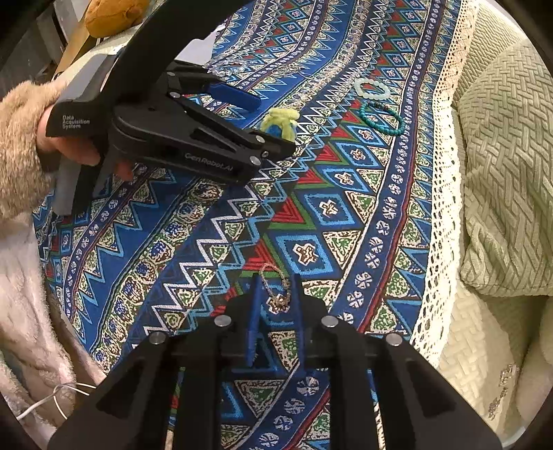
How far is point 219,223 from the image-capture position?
0.143m

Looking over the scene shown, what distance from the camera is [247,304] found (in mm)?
90

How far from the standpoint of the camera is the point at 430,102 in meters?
0.228

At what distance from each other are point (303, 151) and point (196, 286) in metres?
0.136

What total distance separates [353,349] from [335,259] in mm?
72

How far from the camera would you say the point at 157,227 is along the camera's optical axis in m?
0.143

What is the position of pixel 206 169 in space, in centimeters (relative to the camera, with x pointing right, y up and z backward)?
(-3.8, 3.3, -10.9)

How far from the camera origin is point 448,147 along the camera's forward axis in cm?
18.5

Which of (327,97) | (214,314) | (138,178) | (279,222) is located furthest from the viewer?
(327,97)

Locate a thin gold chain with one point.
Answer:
(278, 298)

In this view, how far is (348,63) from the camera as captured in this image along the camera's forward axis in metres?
0.268

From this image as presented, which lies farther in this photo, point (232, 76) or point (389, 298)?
point (232, 76)

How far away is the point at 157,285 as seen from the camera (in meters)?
0.123

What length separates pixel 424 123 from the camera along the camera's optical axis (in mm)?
204

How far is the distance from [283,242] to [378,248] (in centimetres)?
6.7

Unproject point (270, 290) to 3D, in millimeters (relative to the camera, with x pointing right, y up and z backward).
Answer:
(-2, -36, -123)

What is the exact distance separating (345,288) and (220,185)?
11.7cm

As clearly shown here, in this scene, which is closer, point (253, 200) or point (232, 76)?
point (253, 200)
